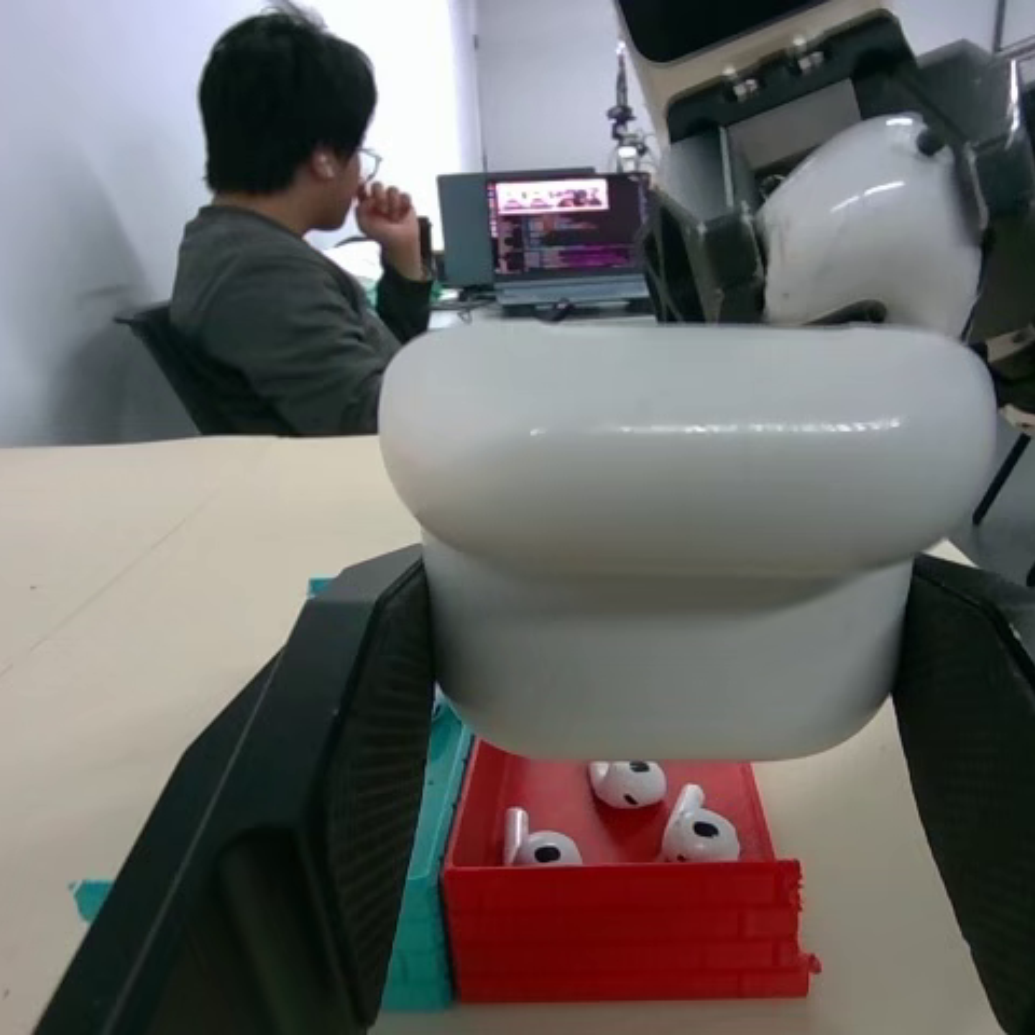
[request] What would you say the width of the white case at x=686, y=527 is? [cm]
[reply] 5.0 cm.
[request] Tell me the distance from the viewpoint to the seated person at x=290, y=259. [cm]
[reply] 96.7 cm.
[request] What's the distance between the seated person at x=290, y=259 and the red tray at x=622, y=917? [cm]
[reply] 94.2 cm.
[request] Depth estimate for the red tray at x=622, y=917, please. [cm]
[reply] 17.9 cm.
